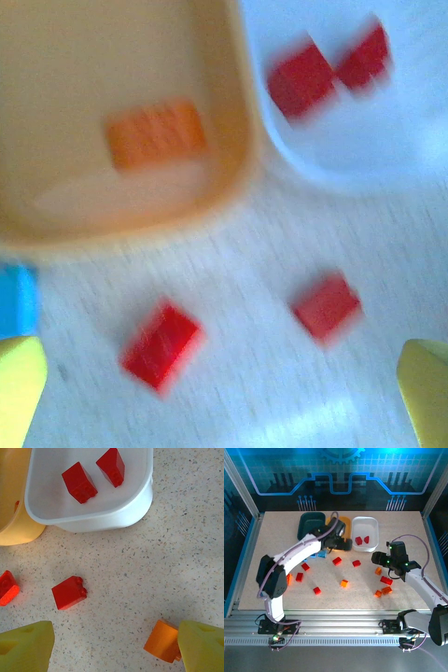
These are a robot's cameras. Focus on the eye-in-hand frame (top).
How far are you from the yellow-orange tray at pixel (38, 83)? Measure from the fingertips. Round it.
around 0.22 m
